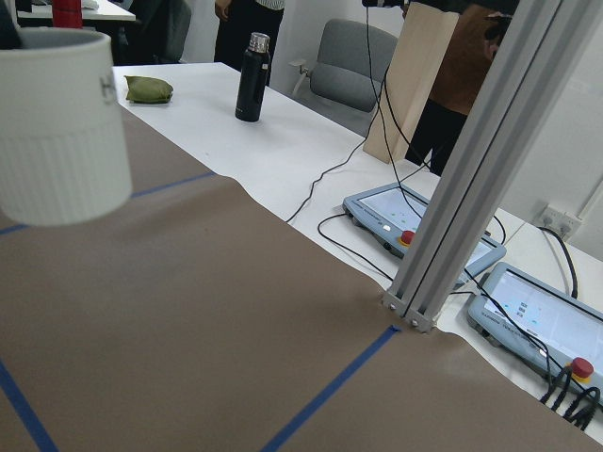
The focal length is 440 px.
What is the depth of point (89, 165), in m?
0.287
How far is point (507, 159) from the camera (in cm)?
41.3
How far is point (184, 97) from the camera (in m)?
1.274
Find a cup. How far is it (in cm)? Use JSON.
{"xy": [63, 157], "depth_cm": 27.4}
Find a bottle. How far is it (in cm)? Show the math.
Position in the image: (256, 56)
Edge pixels: (247, 121), (260, 33)
Size in pixels = sqrt((260 - 247)**2 + (121 - 33)**2) = 89 px
Real size ~ 23.0 cm
Distance from the camera = focal length * real size / size in pixels = 440 * 23.0 / 89 = 113.7 cm
